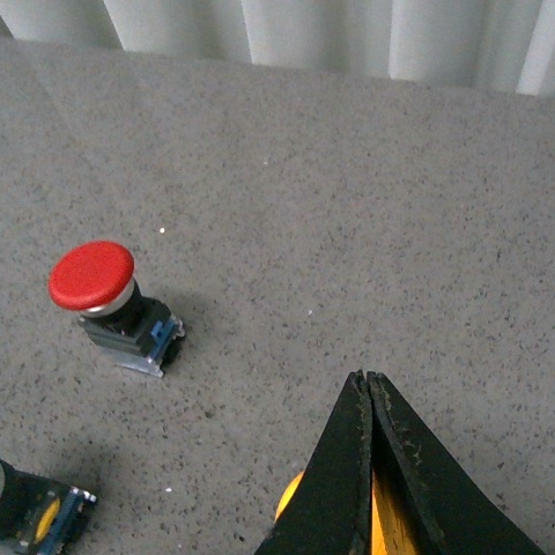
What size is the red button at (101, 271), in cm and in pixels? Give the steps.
Real span ≈ 3.8 cm
Endpoints: (49, 285), (133, 264)
Span in pixels = sqrt((133 - 49)^2 + (285 - 264)^2) = 87 px
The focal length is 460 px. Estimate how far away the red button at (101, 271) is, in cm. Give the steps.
Depth = focal length * real span / span in pixels = 460 * 3.8 / 87 = 20.1 cm
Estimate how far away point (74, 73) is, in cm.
47.3
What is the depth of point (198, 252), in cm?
30.5
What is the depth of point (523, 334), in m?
0.247
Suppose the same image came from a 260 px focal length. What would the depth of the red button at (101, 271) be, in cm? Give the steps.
Depth = focal length * real span / span in pixels = 260 * 3.8 / 87 = 11.4 cm
